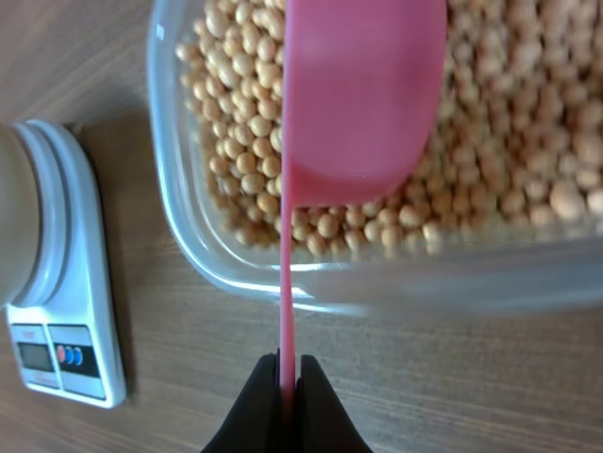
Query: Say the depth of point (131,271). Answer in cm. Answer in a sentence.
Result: The camera is separated from point (131,271) by 27.7cm.
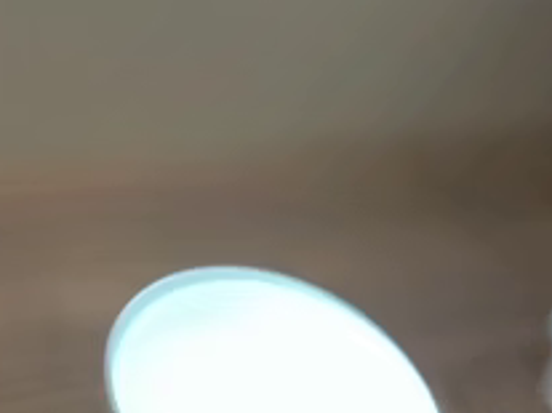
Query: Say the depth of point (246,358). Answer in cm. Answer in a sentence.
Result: The camera is separated from point (246,358) by 51.7cm.
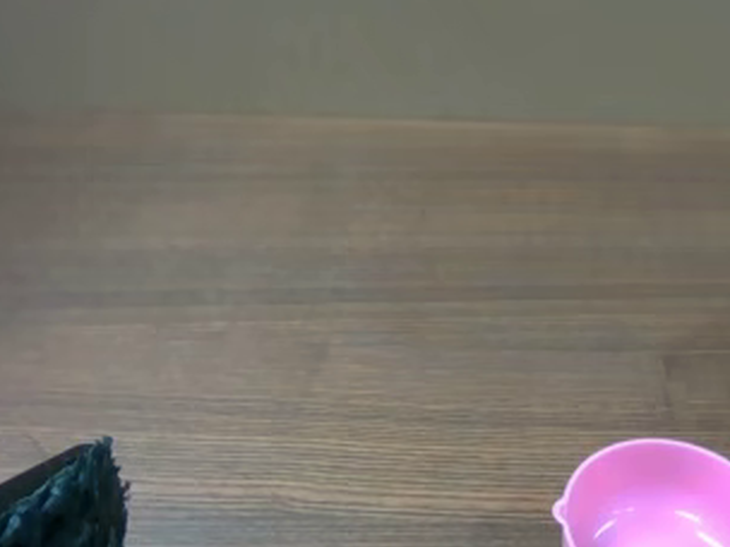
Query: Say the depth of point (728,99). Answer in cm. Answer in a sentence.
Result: The camera is separated from point (728,99) by 56.6cm.
